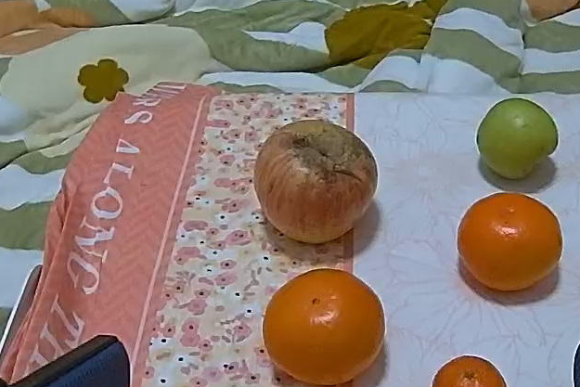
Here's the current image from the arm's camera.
If the image were rotated by two quarter turns, would the green apple at [516, 134] sit on the left or right? left
With x growing to the right, is centre_x minus the green apple at [516, 134]'s x greater than zero? no
